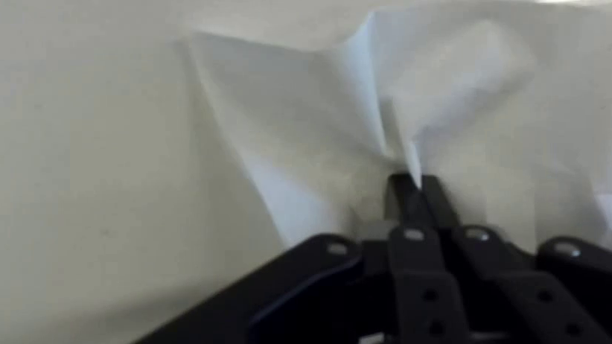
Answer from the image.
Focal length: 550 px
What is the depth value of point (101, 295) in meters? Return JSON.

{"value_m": 0.169}

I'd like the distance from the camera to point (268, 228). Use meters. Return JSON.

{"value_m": 0.169}

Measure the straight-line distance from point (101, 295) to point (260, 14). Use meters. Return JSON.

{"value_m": 0.097}

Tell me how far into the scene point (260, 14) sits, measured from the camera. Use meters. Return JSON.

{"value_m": 0.149}

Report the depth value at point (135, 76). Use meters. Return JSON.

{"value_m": 0.150}

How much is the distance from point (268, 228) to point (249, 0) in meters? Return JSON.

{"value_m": 0.068}

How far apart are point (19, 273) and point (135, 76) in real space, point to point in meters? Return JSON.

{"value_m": 0.069}

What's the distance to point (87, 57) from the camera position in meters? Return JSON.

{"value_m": 0.147}

